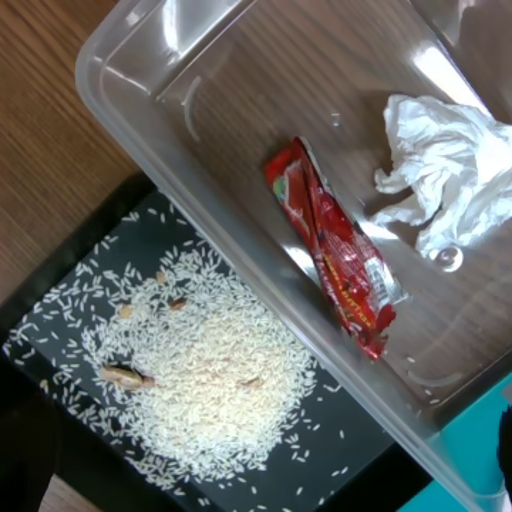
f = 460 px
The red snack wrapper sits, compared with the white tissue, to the left in the photo.
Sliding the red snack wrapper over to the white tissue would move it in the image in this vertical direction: up.
